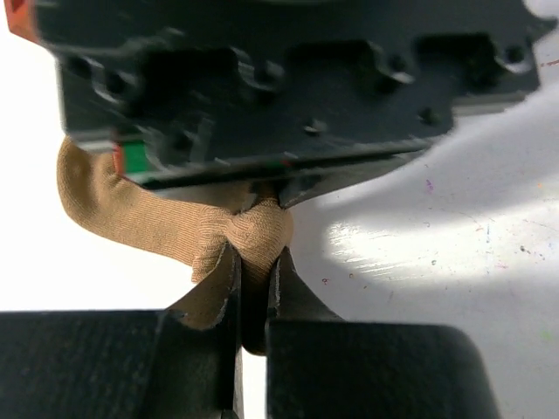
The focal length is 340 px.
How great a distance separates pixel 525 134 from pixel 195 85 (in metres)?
0.121

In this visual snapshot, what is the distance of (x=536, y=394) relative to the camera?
0.377 feet

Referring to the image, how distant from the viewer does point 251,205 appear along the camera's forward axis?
0.390 feet

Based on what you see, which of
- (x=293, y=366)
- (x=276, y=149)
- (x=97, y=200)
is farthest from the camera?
(x=97, y=200)

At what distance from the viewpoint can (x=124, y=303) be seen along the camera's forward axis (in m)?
0.204

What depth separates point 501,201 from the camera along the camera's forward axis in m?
0.122

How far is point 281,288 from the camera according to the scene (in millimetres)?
95

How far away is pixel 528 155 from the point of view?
0.119 meters

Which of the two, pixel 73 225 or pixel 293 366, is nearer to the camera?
pixel 293 366

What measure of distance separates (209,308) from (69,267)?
0.196 metres

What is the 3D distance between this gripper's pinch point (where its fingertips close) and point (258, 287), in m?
0.048

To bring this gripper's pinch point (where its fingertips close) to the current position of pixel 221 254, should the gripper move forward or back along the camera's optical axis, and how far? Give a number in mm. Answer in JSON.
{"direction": "back", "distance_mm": 22}

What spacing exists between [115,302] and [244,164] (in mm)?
191

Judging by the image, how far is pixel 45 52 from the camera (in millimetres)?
255

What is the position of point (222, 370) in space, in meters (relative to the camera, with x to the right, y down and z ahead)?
(-0.009, 0.026, 0.055)

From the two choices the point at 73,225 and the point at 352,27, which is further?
the point at 73,225

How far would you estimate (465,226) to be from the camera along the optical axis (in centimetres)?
12.7

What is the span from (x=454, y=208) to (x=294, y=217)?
66mm

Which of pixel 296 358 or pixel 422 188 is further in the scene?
pixel 422 188

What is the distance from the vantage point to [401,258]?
5.37 inches

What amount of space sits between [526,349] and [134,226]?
0.593 feet

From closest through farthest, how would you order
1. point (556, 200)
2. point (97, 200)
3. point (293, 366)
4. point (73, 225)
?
point (293, 366)
point (556, 200)
point (97, 200)
point (73, 225)

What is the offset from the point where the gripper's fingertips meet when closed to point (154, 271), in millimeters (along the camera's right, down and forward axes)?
(-65, 17, 45)

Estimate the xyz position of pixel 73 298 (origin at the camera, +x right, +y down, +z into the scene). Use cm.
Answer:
(-13.6, 5.8, 22.6)

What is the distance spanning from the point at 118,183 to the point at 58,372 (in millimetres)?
173

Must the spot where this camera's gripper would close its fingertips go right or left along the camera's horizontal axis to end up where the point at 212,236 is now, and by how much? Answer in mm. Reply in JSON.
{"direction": "left", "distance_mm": 21}

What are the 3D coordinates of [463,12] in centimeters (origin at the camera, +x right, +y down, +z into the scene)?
(2.9, -3.1, 5.3)
